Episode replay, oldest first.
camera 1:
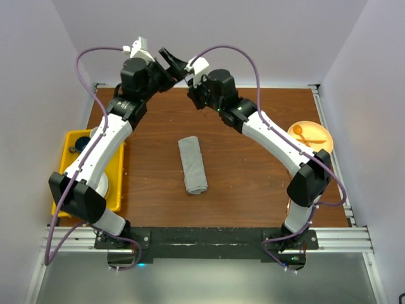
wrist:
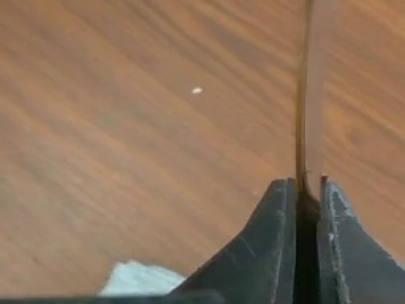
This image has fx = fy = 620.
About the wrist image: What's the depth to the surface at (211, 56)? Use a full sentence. From where the picture was taken, the surface at (211, 56) is about 0.478 meters away.
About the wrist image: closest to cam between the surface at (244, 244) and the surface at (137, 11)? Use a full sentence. The surface at (244, 244) and the surface at (137, 11) differ in depth, and the closer of them is the surface at (244, 244).
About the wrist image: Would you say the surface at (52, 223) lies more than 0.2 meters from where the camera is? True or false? true
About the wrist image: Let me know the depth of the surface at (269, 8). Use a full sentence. The surface at (269, 8) sits 0.493 meters from the camera.
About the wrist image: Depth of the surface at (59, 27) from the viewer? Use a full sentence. The range from the camera to the surface at (59, 27) is 0.482 meters.
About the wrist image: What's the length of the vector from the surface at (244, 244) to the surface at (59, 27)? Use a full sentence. As the crow flies, the surface at (244, 244) to the surface at (59, 27) is 0.410 meters.
